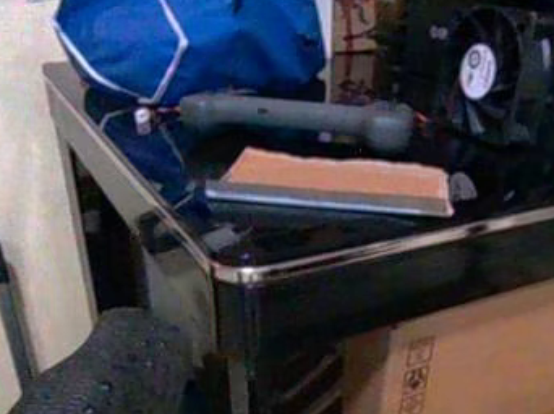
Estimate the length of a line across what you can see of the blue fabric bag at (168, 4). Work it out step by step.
Physical span ≈ 26.6 cm
Edges: (62, 4), (315, 4)
Span in pixels = 315 - 62 = 253 px
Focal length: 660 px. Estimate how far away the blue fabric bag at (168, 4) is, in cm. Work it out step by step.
Depth = focal length × physical span / span in pixels = 660 × 26.6 / 253 = 69.4 cm
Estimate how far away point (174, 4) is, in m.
0.642
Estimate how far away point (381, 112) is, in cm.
51.2
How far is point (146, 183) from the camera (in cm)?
48.9
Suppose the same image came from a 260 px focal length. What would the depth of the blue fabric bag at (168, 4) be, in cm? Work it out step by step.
Depth = focal length × physical span / span in pixels = 260 × 26.6 / 253 = 27.3 cm
